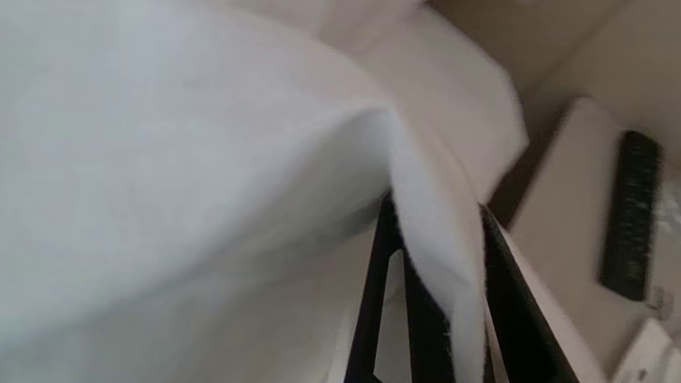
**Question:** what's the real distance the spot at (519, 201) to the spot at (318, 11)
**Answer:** 11.9 inches.

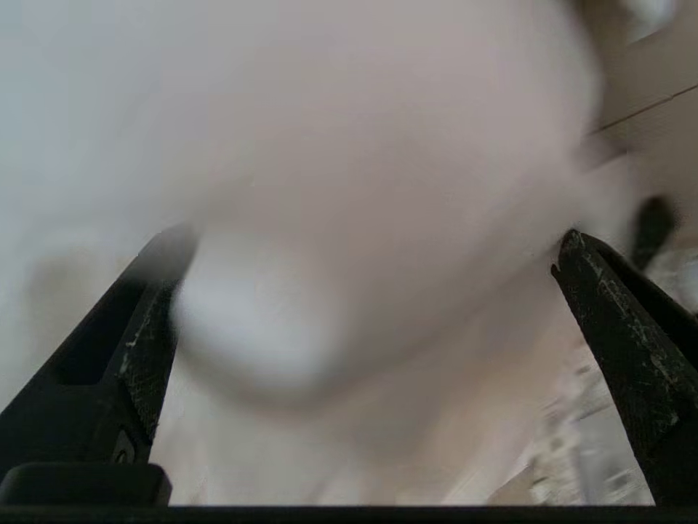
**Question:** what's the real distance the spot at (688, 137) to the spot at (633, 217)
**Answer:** 3.9 inches.

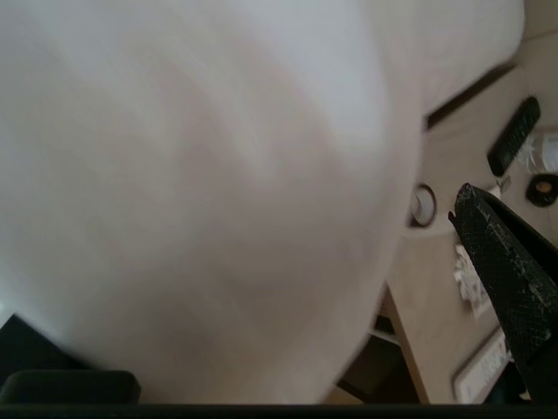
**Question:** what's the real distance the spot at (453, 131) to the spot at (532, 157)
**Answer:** 8.6 inches.

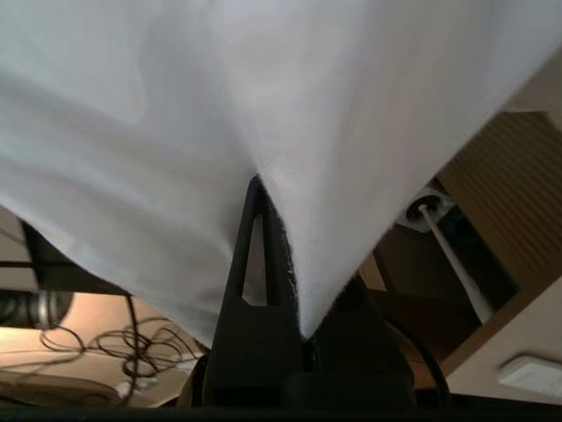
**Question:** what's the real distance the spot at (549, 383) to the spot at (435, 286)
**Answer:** 10.2 inches.

